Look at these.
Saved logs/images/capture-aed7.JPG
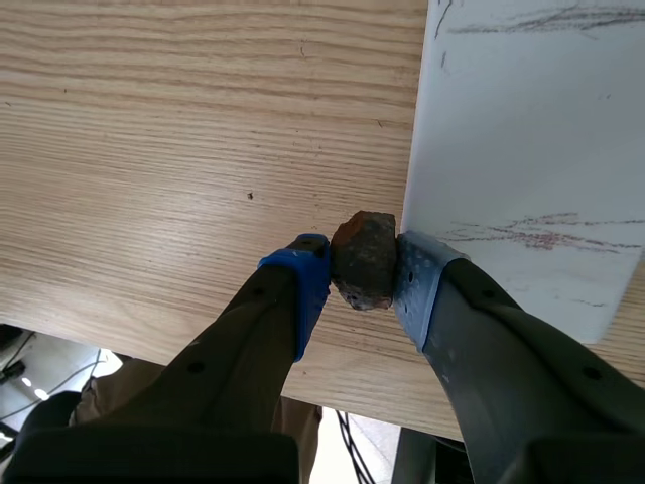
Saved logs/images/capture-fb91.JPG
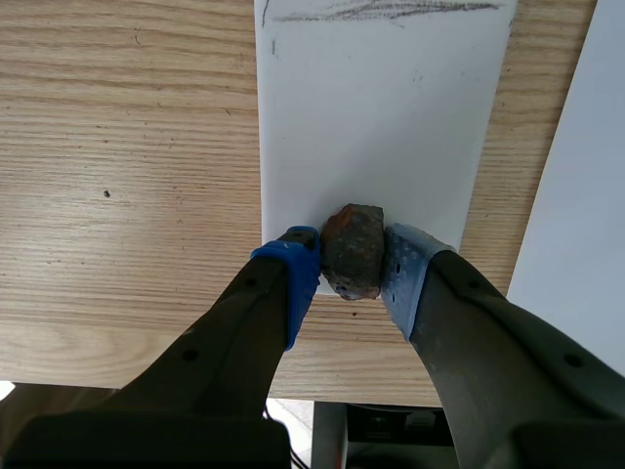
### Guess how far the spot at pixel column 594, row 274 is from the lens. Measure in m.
Approx. 0.131 m

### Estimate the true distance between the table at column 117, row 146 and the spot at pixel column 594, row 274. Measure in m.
Approx. 0.163 m

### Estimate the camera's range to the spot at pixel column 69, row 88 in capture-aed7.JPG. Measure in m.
Approx. 0.138 m

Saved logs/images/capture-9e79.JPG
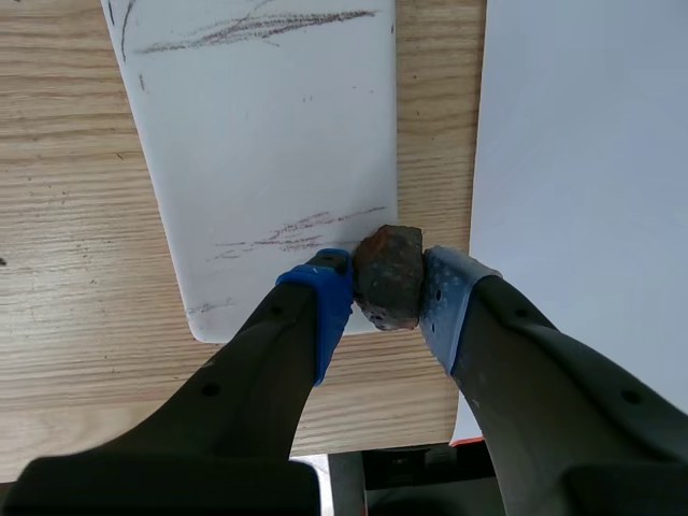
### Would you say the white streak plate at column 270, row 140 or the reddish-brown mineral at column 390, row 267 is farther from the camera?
The reddish-brown mineral

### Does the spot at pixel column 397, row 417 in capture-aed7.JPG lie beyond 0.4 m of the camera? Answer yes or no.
No

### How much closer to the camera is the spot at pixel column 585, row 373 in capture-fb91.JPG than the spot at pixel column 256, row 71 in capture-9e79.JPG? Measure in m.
0.021 m

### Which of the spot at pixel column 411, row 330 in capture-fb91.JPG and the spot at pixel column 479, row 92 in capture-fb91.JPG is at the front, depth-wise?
The spot at pixel column 479, row 92 in capture-fb91.JPG

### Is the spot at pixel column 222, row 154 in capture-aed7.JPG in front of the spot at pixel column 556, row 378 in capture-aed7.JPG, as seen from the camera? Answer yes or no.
No

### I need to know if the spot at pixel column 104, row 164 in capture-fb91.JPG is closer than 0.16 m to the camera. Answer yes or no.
Yes

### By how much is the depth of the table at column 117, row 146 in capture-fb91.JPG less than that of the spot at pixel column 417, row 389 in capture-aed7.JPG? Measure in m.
0.036 m

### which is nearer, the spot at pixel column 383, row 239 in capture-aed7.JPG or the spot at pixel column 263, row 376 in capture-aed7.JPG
The spot at pixel column 263, row 376 in capture-aed7.JPG

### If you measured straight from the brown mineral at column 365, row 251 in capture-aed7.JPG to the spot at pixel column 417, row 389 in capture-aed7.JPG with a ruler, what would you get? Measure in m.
Approx. 0.066 m

